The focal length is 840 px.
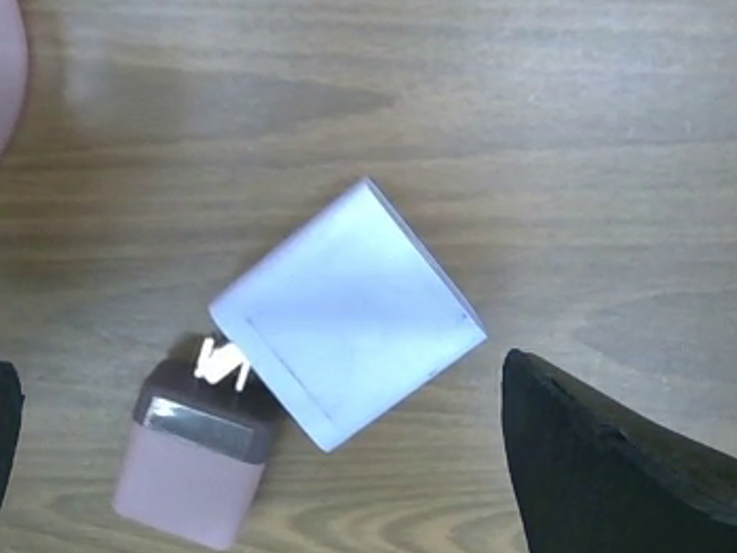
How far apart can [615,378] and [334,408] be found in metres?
0.089

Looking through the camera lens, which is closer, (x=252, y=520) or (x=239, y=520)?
(x=239, y=520)

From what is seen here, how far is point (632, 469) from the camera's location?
3.76 inches

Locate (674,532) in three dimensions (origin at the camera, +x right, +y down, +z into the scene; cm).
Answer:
(3.0, 2.5, 8.5)

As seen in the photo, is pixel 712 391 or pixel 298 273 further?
pixel 712 391

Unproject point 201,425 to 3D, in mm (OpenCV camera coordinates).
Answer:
(-48, 42, 234)

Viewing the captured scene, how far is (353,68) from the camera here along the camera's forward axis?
0.792ft

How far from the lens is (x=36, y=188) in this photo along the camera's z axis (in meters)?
0.248

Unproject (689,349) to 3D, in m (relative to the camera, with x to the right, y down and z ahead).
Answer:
(0.095, 0.022, 0.257)

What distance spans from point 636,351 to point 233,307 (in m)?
0.122

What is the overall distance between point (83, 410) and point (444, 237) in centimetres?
12.7

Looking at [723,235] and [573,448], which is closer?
[573,448]

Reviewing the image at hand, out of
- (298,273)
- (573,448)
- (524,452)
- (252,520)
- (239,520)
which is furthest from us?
(252,520)

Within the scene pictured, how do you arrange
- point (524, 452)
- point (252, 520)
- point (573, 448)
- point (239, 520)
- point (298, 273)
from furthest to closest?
point (252, 520)
point (239, 520)
point (298, 273)
point (524, 452)
point (573, 448)

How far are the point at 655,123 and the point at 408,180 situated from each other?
0.234 feet

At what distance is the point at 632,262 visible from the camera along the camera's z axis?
0.828 feet

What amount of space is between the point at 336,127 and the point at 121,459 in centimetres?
12.7

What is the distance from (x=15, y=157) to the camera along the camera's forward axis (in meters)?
0.246

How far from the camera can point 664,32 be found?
0.240 meters

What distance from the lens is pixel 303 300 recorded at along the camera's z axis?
0.222 m

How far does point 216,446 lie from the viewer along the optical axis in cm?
23.6

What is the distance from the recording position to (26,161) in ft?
0.810

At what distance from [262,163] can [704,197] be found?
12.8 cm
